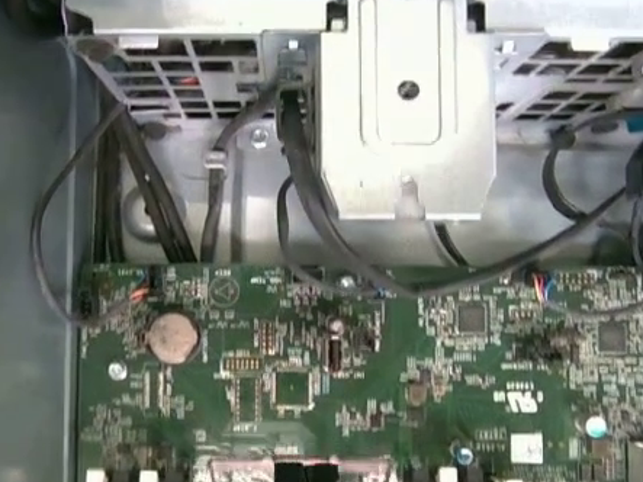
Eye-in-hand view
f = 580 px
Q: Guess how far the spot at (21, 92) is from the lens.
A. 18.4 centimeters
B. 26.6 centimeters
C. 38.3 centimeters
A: A
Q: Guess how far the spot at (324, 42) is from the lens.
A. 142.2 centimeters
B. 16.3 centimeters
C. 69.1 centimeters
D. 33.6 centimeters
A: B
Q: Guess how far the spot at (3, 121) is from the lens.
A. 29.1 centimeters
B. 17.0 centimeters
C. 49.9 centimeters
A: B
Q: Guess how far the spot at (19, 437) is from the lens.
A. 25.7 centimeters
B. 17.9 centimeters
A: B
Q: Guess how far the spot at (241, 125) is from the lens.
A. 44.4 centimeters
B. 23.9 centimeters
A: B
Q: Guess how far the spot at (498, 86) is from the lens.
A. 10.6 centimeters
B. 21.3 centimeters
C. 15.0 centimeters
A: B
